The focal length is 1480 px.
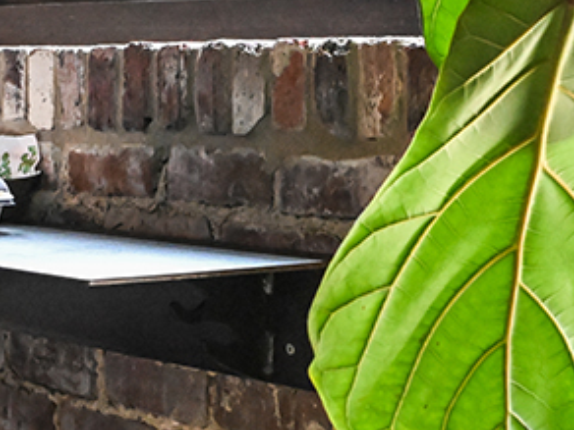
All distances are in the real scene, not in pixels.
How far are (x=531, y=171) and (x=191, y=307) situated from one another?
0.73 m

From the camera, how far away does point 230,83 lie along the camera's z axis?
1.70 metres

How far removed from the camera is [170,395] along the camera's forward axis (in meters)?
1.80

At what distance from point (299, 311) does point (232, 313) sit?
83 millimetres

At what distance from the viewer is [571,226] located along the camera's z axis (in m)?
0.92

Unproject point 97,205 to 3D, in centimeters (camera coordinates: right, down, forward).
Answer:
(-24, -1, 188)

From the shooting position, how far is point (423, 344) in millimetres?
929

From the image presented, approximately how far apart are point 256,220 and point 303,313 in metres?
0.22

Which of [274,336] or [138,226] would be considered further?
[138,226]

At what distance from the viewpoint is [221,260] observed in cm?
150

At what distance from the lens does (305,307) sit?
149cm

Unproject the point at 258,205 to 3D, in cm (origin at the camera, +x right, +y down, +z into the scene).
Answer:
(-3, -1, 169)

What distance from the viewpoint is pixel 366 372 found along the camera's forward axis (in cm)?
94

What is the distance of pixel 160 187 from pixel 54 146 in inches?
8.4

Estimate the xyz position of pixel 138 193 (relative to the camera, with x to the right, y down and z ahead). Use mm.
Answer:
(-183, -27, 1818)

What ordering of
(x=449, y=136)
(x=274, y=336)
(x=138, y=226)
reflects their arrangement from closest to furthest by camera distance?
1. (x=449, y=136)
2. (x=274, y=336)
3. (x=138, y=226)

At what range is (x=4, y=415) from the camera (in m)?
2.02

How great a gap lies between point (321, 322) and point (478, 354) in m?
0.10

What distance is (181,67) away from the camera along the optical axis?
175cm

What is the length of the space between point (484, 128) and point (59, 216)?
112 centimetres

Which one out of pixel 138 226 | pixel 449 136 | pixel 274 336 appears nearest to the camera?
pixel 449 136

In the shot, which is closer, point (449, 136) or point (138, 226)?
point (449, 136)

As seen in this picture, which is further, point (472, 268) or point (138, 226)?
point (138, 226)
